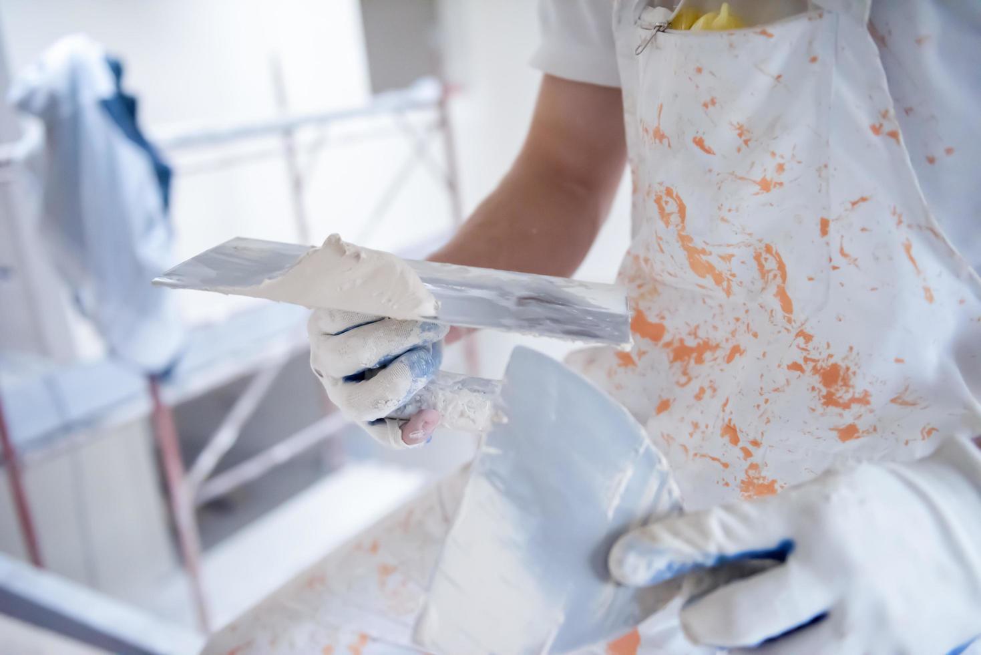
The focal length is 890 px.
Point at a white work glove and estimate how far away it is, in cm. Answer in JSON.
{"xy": [376, 369], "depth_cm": 55.2}
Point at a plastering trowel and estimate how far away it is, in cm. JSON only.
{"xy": [443, 307], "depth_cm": 49.9}
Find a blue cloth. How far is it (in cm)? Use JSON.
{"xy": [104, 200], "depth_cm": 130.9}
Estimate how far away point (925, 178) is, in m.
0.52
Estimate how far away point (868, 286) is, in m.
0.53
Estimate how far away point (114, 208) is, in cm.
131.0
